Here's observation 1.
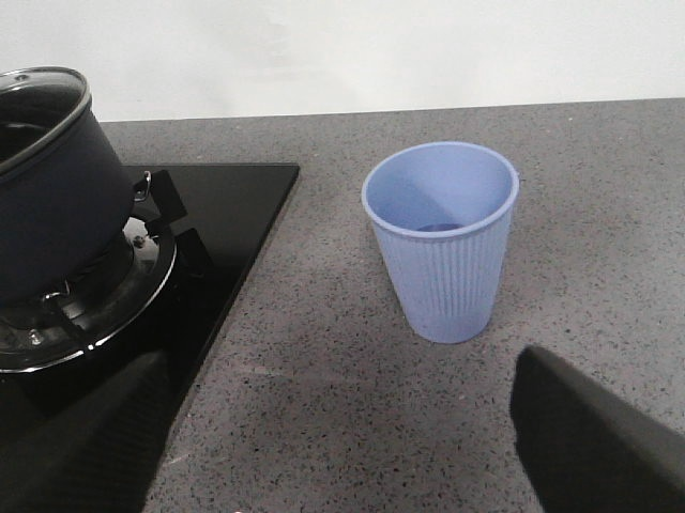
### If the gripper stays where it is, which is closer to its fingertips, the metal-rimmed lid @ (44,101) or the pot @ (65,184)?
The pot.

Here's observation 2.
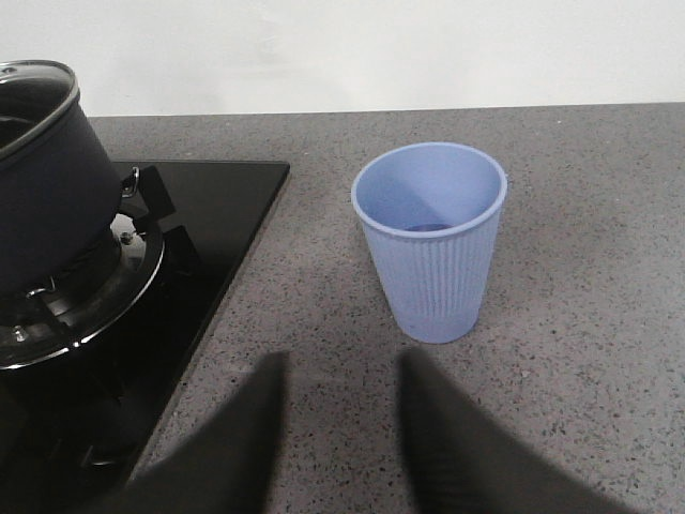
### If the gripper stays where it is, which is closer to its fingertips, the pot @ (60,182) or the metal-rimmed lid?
The pot.

